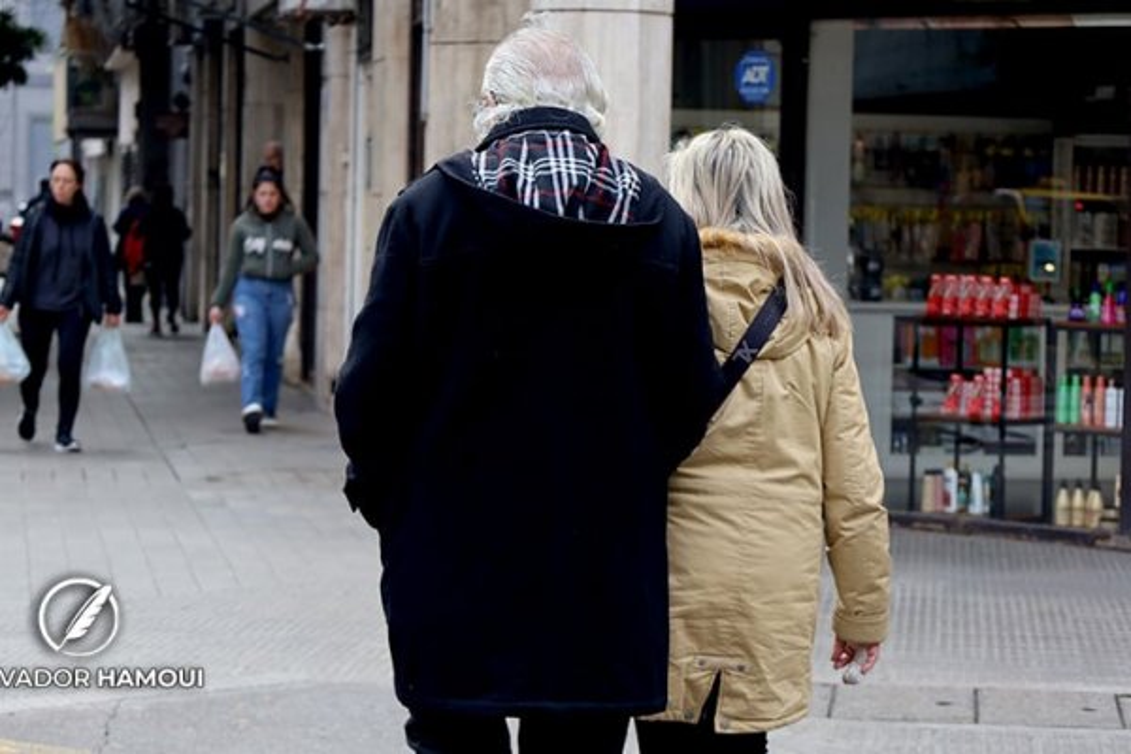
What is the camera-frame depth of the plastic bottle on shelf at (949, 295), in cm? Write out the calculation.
Opposite edges: (952, 274), (948, 316)
Actual size across the line of sight ≈ 19.8 cm
Size in the image = √((952 - 948)² + (316 - 274)²) = 42 px
Focal length ≈ 2480 px
Depth = focal length × actual size / size in the image = 2480 × 19.8 / 42 = 1169.1 cm
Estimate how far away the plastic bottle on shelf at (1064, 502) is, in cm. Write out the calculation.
Opposite edges: (1063, 483), (1062, 526)
Actual size across the line of sight ≈ 20.1 cm
Size in the image = √((1063 - 1062)² + (526 - 483)²) = 43 px
Depth = focal length × actual size / size in the image = 2480 × 20.1 / 43 = 1159.3 cm
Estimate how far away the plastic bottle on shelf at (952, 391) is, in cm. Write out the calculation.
Opposite edges: (956, 372), (949, 414)
Actual size across the line of sight ≈ 20.2 cm
Size in the image = √((956 - 949)² + (414 - 372)²) = 43 px
Depth = focal length × actual size / size in the image = 2480 × 20.2 / 43 = 1165.0 cm
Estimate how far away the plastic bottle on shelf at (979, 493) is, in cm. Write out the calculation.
Opposite edges: (980, 471), (977, 515)
Actual size across the line of sight ≈ 21.0 cm
Size in the image = √((980 - 977)² + (515 - 471)²) = 44 px
Depth = focal length × actual size / size in the image = 2480 × 21.0 / 44 = 1183.6 cm
